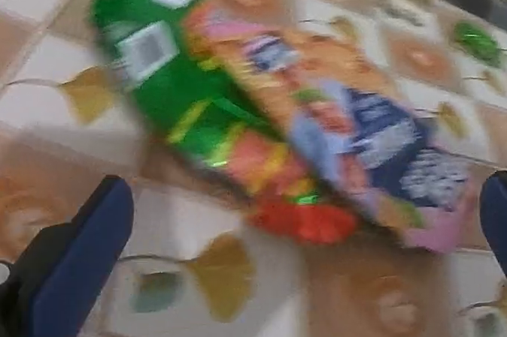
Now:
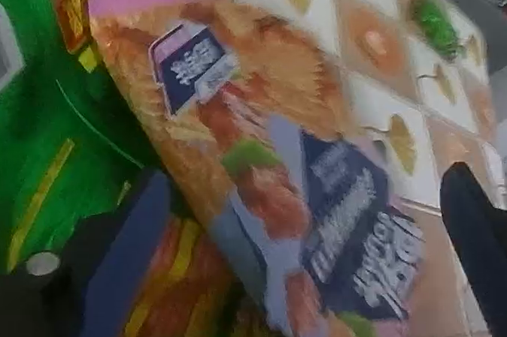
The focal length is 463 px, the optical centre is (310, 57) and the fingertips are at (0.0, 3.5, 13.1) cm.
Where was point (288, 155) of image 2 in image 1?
[336, 96]
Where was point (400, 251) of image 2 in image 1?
[446, 172]
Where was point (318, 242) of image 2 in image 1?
[365, 146]
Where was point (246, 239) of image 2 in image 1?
[310, 133]
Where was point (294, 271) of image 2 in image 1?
[344, 152]
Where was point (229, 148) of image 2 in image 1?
[295, 90]
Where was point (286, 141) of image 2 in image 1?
[335, 90]
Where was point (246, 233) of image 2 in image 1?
[309, 130]
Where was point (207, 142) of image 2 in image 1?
[281, 86]
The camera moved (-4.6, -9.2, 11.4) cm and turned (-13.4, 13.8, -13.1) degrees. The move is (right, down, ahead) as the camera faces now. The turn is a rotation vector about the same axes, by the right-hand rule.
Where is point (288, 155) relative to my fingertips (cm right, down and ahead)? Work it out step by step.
In image 1: (336, 96)
Lens distortion: small
Without the rotation = (336, 96) rotated by (13.4, -13.8, 13.1) degrees = (227, -21)
Parallax in y = -21 - 155 = -176 px
Pixels from centre = -21 - 57 = -78 px
Depth = (focal length * move down - pixels from centre * move ahead) / parallax = (463 * (-9.2) - (-78) * 11.4) / (-176) = (-4259.6 - (-889.2)) / (-176) = -3370.4 / (-176) = 19.2 cm
Right of the camera ≈ -0.9 cm
Down from the camera ≈ 4.2 cm
Offset = (right, down, depth) - fingertips = (-0.9, 4.2, 19.2) - (0.0, 3.5, 13.1) = (-0.9, 0.7, 6.1) cm
Would closing now pinch that exact spot? no
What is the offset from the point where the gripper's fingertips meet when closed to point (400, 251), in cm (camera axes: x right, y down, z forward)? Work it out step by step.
In image 1: (446, 172)
Lens distortion: large, but it mostly cancels out here
Without the rotation = (446, 172) rotated by (13.4, -13.8, 13.1) degrees = (313, 73)
Parallax in y = 73 - 251 = -178 px
Pixels from centre = 73 - 57 = 16 px
Depth = (focal length * move down - pixels from centre * move ahead) / parallax = (463 * (-9.2) - 16 * 11.4) / (-178) = (-4259.6 - 182.4) / (-178) = -4442 / (-178) = 25.0 cm
Right of the camera ≈ 5.3 cm
Down from the camera ≈ 11.3 cm
Offset = (right, down, depth) - fingertips = (5.3, 11.3, 25.0) - (0.0, 3.5, 13.1) = (5.3, 7.8, 11.9) cm
Would closing now pinch that exact spot? no
